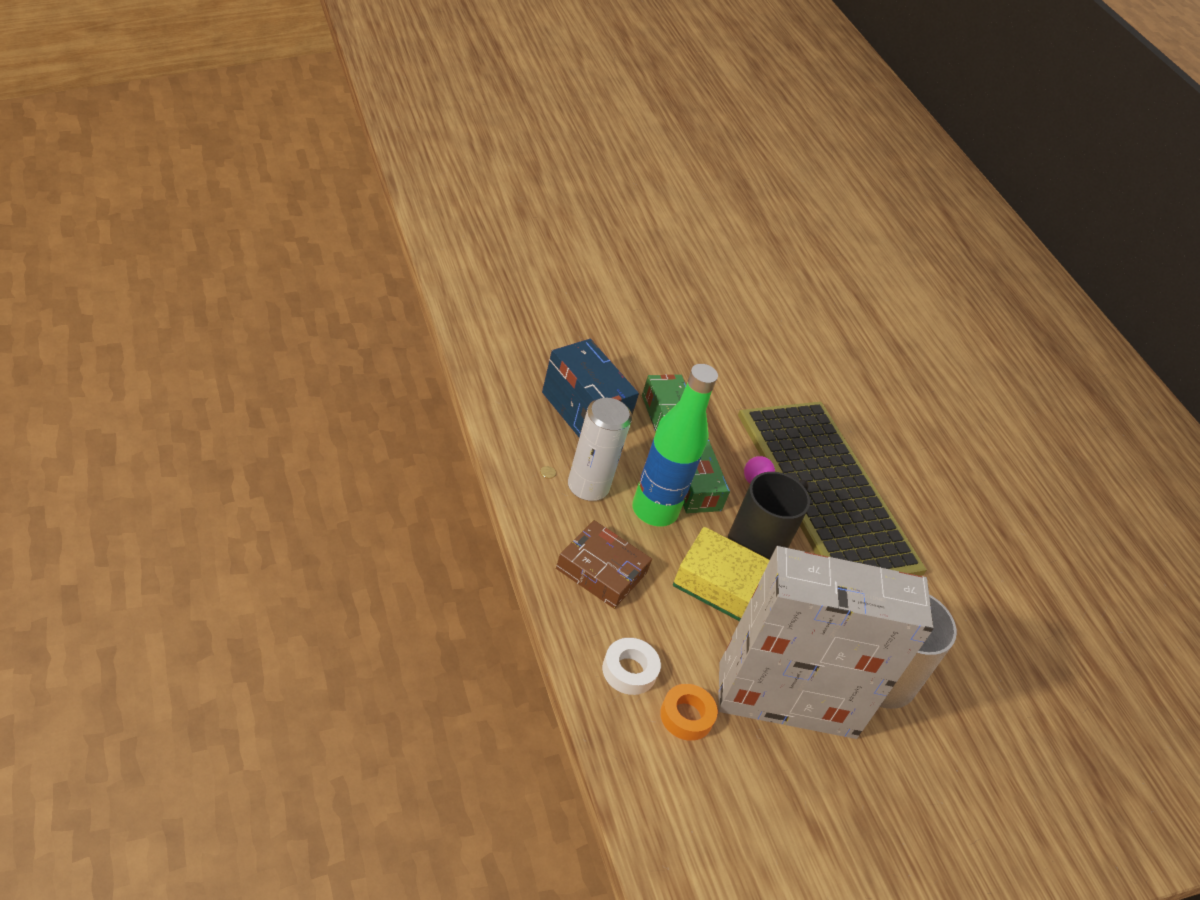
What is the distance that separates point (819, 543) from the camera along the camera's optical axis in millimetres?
1469

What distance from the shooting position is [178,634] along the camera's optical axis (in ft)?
7.173

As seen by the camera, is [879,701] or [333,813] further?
[333,813]

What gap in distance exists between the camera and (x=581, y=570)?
4.422 ft

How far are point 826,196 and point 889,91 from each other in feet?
1.549

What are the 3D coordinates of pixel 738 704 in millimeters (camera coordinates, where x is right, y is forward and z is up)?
(149, 1271, -273)

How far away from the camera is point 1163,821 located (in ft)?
4.283

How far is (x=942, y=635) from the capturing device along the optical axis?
1.315m

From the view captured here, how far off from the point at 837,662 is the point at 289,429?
1.684m

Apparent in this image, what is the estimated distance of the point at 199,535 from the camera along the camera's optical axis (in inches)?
92.41

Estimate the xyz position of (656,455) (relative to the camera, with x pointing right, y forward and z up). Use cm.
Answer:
(6.6, 138.3, -0.6)

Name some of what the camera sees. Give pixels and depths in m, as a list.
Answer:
- box (583,382): 1.489 m

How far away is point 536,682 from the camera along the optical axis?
2273mm

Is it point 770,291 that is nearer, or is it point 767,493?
point 767,493

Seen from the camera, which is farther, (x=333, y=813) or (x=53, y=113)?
(x=53, y=113)

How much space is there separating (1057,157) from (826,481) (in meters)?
0.898

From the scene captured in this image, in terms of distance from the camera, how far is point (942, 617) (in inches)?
51.70

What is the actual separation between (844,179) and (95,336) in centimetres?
167.8
